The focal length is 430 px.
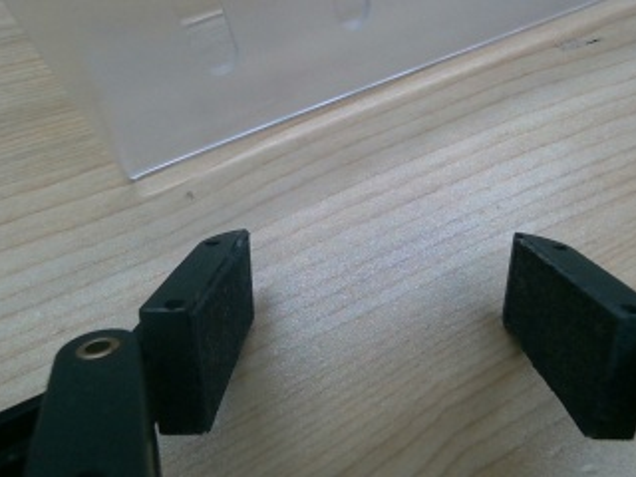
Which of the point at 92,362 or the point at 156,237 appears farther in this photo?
the point at 156,237

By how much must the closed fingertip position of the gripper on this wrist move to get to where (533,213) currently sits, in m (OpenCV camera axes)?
(0.068, -0.017, 0.048)

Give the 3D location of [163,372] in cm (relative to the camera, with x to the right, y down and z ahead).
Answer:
(-2.6, 2.3, 7.5)

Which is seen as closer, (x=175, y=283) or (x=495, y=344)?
(x=175, y=283)

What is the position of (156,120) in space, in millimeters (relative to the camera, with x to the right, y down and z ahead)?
(-58, -43, 158)

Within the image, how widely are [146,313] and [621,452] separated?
115mm

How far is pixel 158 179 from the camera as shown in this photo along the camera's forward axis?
16.9 centimetres

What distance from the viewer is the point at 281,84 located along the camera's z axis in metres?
0.171

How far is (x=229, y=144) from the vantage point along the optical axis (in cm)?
17.9

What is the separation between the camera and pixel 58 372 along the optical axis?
0.213ft

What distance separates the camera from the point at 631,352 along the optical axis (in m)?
0.073

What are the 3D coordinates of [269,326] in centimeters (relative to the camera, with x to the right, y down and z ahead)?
(-1.6, 2.9, 14.1)

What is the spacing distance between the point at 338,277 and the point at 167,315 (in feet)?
0.277

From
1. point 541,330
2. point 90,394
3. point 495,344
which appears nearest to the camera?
point 90,394

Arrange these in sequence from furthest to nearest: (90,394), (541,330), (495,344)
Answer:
1. (495,344)
2. (541,330)
3. (90,394)

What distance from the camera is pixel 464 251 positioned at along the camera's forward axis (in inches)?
6.09

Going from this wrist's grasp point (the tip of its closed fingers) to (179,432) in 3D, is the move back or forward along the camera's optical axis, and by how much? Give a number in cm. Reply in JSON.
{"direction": "back", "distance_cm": 3.3}

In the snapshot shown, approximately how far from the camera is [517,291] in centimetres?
11.3

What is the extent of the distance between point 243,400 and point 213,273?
0.198ft

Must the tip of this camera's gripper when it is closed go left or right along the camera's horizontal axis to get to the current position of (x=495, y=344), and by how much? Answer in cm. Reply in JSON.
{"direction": "right", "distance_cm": 4.2}

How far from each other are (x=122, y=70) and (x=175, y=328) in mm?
102

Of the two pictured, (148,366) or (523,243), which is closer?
(148,366)

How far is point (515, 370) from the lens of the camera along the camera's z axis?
0.129 meters

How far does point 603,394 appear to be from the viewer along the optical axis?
0.076 m

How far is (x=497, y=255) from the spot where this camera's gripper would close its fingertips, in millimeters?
65

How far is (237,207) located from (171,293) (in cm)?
8.8
